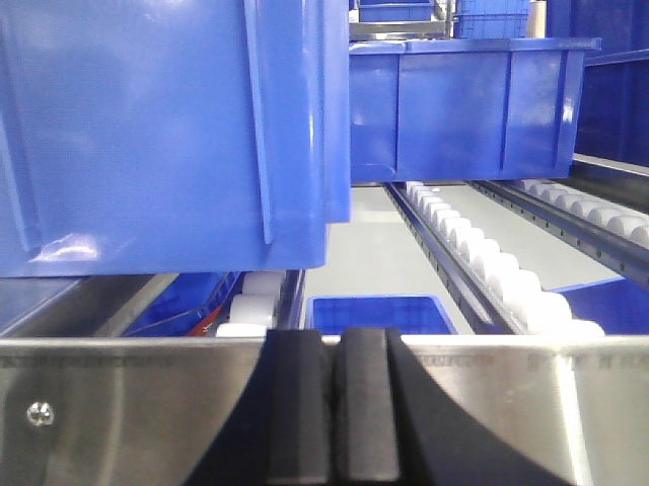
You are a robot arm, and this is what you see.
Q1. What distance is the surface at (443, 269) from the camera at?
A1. about 44.7 cm

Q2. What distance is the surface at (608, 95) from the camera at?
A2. about 72.6 cm

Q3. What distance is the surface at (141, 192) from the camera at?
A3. about 25.9 cm

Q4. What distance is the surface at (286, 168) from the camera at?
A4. about 25.7 cm

